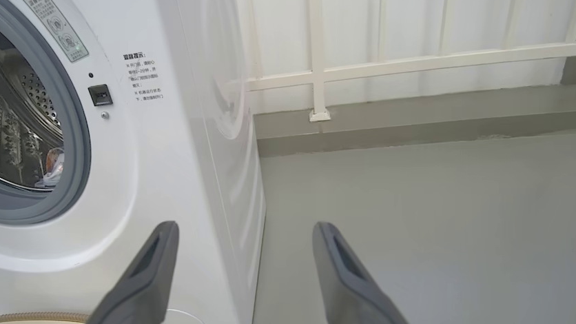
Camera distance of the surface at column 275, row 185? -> 41.0 inches
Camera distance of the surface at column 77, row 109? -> 13.7 inches
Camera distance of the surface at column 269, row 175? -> 43.0 inches
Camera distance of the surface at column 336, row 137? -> 45.9 inches
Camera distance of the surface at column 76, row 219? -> 16.7 inches
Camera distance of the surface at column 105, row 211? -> 16.3 inches
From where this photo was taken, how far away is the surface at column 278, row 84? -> 43.9 inches
